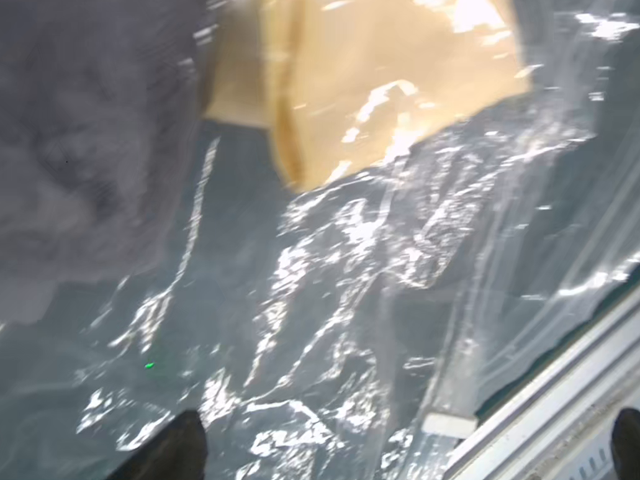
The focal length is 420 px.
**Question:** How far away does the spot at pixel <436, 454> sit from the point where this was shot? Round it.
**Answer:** The camera is 11 inches from the spot at pixel <436, 454>.

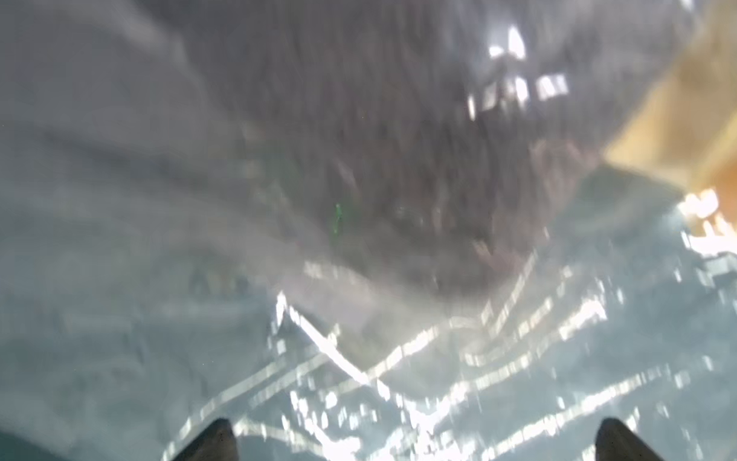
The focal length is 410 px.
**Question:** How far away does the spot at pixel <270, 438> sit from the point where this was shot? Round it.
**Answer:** The camera is 6 inches from the spot at pixel <270, 438>.

